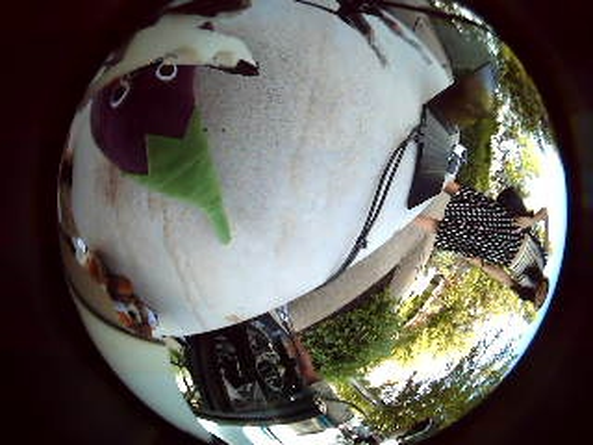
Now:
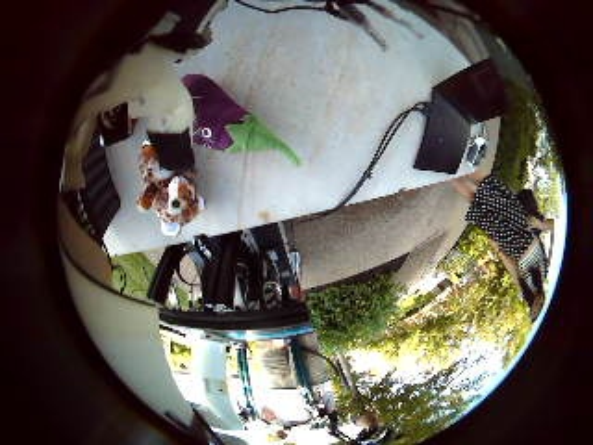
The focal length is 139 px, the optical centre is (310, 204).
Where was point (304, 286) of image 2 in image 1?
[298, 328]
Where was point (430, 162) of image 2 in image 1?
[422, 193]
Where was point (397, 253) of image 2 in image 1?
[385, 269]
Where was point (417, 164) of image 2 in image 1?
[410, 201]
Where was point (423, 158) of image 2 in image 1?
[415, 193]
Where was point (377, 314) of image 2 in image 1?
[380, 333]
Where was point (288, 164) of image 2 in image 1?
[247, 261]
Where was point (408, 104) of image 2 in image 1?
[400, 134]
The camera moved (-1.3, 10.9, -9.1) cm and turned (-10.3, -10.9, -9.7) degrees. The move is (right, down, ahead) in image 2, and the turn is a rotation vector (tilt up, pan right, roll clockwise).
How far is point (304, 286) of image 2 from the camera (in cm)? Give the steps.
Same point in image 1: (298, 328)
Lens distortion: too large to triangulate
Estimated depth: about 153.4 cm
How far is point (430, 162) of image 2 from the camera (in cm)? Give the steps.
Same point in image 1: (422, 193)
Lens distortion: too large to triangulate
Estimated depth: about 33.9 cm
